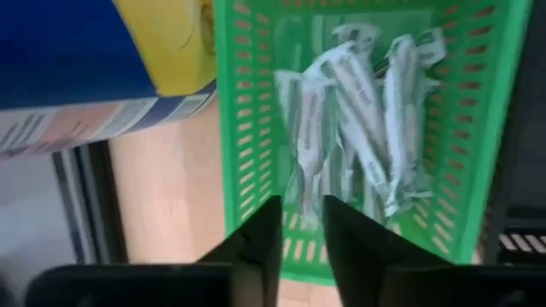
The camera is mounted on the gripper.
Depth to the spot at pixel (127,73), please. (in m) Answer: 0.087 m.
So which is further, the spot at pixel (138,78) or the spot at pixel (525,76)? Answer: The spot at pixel (525,76).
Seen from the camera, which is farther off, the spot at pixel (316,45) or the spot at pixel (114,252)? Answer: The spot at pixel (114,252).
